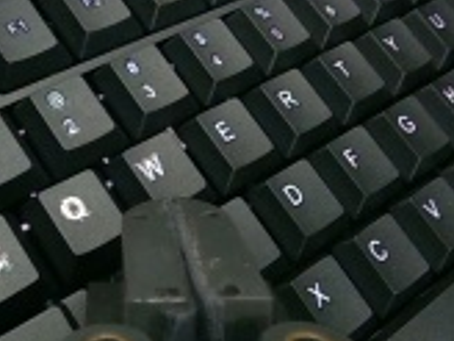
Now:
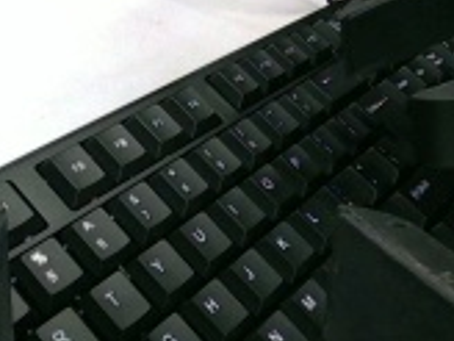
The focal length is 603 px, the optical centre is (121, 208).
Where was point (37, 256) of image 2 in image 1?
[260, 10]
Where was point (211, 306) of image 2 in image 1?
[452, 95]
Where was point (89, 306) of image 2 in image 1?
[318, 72]
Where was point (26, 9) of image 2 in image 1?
out of view
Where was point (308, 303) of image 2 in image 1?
out of view
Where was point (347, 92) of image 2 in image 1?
out of view
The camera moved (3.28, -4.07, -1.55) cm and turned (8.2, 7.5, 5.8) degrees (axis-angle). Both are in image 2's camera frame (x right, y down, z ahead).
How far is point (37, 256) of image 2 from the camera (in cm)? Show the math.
Same point in image 1: (260, 10)
Lens distortion: small
Without the rotation = (260, 10) rotated by (-8.2, -7.5, -5.8) degrees = (160, 96)
Shift in y = 96 - 256 = -160 px
Pixels from centre = 96 - 208 = -112 px
Depth = (focal length * move down - pixels from centre * move ahead) / shift = (603 * (-4.07) - (-112) * (-1.55)) / (-160) = (-2454.21 - 173.6) / (-160) = -2627.81 / (-160) = 16.4 cm
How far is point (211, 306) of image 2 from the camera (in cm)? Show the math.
Same point in image 1: (452, 95)
Lens distortion: small
Without the rotation = (452, 95) rotated by (-8.2, -7.5, -5.8) degrees = (343, 160)
Shift in y = 160 - 306 = -146 px
Pixels from centre = 160 - 208 = -48 px
Depth = (focal length * move down - pixels from centre * move ahead) / shift = (603 * (-4.07) - (-48) * (-1.55)) / (-146) = (-2454.21 - 74.4) / (-146) = -2528.61 / (-146) = 17.3 cm
